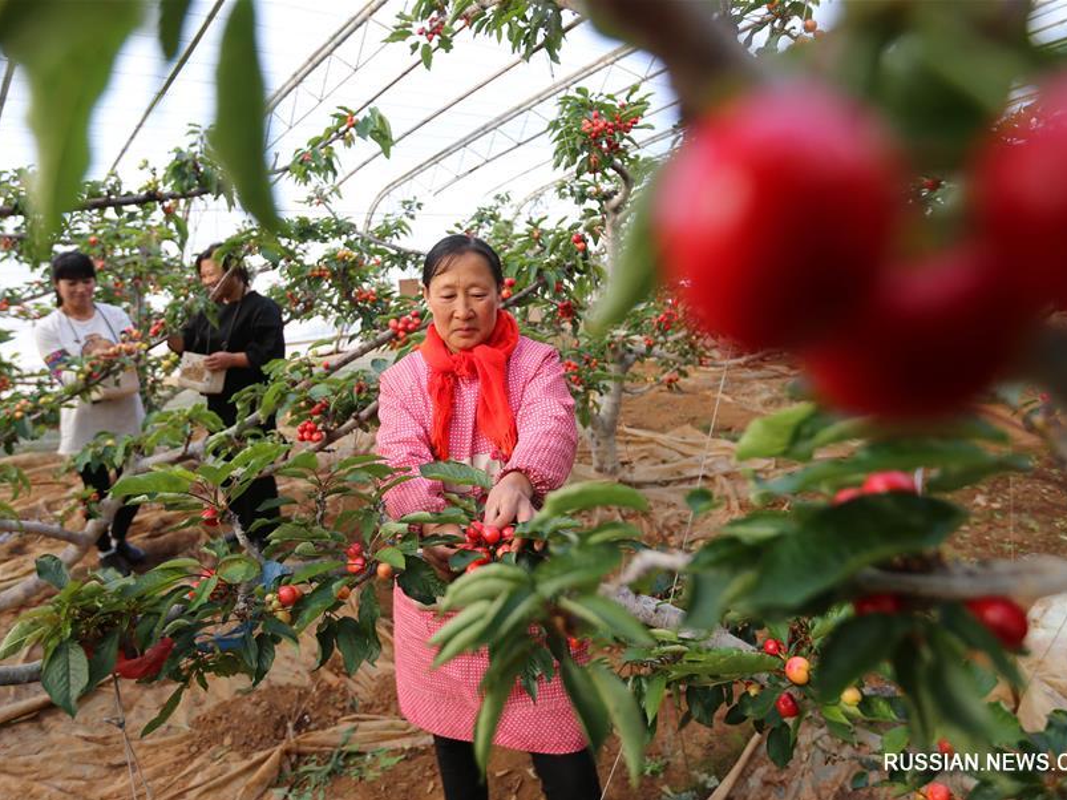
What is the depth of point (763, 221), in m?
0.178
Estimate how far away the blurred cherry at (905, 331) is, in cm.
19.0
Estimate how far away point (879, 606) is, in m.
0.342
